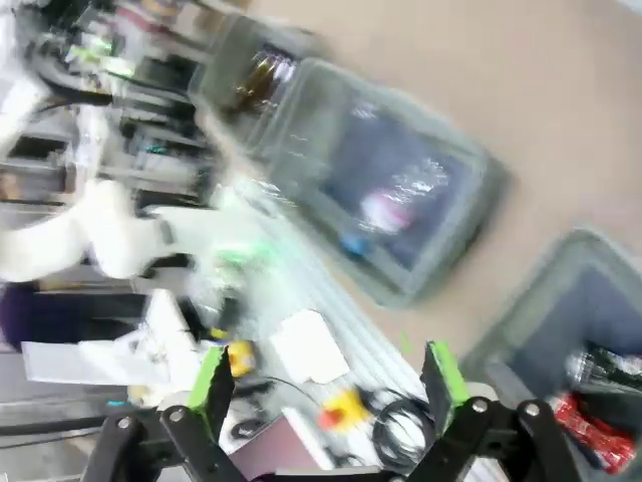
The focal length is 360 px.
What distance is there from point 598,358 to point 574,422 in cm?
7.3

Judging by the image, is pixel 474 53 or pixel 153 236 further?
pixel 153 236

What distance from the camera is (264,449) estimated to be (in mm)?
767

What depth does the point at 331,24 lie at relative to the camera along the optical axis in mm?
578

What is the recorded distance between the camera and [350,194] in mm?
551

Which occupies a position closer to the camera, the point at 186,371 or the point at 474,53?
the point at 474,53

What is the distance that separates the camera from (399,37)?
490 millimetres

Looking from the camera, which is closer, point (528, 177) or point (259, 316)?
point (528, 177)

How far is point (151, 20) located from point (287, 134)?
5.353 ft

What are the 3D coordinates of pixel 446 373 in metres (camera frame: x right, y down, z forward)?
(0.041, 0.040, 0.109)

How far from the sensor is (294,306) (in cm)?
83.2

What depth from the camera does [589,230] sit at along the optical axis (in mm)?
264

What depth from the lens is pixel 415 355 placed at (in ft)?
1.572

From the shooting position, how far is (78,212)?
662mm

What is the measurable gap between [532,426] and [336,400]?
648 mm

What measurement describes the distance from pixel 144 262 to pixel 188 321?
434 mm

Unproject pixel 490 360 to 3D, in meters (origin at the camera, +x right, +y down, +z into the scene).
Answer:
(0.205, 0.137, 0.396)

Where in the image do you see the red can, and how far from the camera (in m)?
[596,434], 0.271 m
